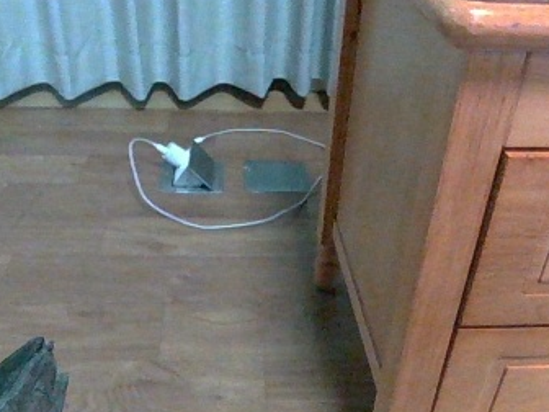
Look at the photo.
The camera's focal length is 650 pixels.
Determine whether the surface at (x=402, y=363) is positioned farther from the camera than the surface at (x=123, y=125). Reply YES or NO. NO
Is the surface at (x=180, y=133) at less than 77 cm from the camera? Reply YES or NO. NO
How do the surface at (x=49, y=349) and the surface at (x=36, y=80) compare, which is closer to the camera? surface at (x=49, y=349)
What's the camera depth reading for the surface at (x=311, y=95), in centimetres? Leave out the unit. 159
How far is the surface at (x=69, y=33) from where the picture was taken, in centimetres? Leave out the unit. 141
